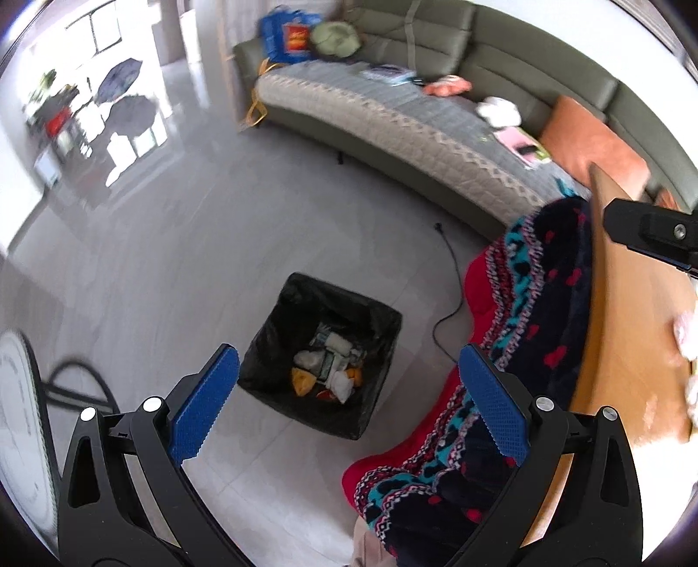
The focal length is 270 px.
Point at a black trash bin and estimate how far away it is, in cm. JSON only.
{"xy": [309, 302], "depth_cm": 73.7}
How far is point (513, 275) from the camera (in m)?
0.607
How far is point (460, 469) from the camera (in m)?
0.320
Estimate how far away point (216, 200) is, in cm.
112.0
